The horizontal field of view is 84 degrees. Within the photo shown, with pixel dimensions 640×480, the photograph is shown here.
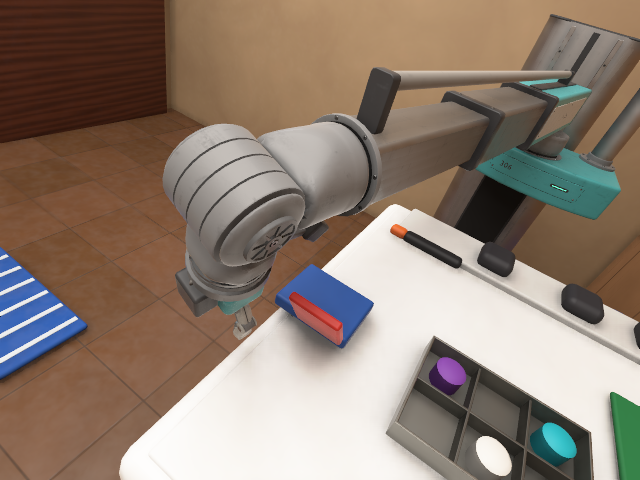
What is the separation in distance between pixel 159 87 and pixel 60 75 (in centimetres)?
68.0

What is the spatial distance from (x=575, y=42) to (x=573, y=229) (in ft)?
3.72

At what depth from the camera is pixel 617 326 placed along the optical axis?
0.55 meters

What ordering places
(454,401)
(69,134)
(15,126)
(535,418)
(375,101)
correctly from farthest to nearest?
(69,134) > (15,126) > (535,418) > (454,401) > (375,101)

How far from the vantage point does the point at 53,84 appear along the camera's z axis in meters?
2.06

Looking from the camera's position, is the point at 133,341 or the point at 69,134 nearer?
the point at 133,341

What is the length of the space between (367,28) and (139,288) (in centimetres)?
169.0

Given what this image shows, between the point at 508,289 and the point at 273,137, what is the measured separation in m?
0.49

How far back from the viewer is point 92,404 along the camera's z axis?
107.8 centimetres

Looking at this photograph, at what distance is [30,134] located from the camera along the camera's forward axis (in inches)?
82.10

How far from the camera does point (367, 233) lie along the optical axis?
0.62 m

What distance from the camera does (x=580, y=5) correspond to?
140.8 cm

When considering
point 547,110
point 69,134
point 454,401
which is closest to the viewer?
point 454,401

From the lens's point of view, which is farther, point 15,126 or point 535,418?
point 15,126

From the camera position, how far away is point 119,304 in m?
1.37

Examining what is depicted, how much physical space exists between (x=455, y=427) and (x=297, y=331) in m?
0.20

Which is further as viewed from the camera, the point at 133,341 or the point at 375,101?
the point at 133,341

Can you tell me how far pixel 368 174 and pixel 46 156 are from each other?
2373 millimetres

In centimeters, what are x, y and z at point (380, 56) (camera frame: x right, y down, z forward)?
(32.2, -97.6, 188.3)

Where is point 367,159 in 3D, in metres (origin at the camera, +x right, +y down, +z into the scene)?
(0.036, -0.060, 0.266)

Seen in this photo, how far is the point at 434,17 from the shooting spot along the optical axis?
1682mm

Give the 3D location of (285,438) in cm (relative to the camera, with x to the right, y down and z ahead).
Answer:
(-3.1, 18.0, 32.1)

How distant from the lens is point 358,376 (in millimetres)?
389
